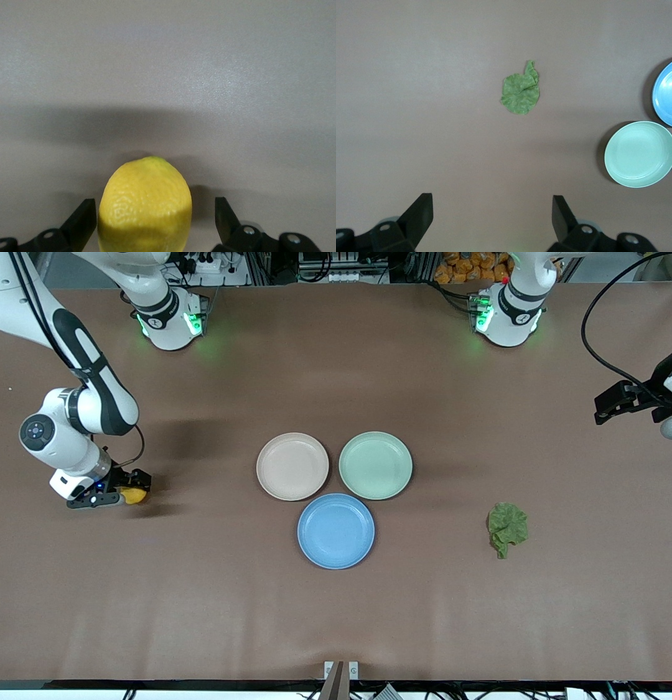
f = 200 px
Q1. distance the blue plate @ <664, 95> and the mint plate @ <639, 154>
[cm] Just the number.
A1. 17.8

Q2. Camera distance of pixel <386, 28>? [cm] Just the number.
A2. 55.7

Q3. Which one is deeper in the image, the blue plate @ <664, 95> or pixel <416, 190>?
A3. pixel <416, 190>

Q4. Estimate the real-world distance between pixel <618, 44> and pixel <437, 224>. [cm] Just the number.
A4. 76.9

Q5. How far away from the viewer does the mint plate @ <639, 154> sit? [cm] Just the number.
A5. 59.0

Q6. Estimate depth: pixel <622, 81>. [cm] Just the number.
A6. 56.3

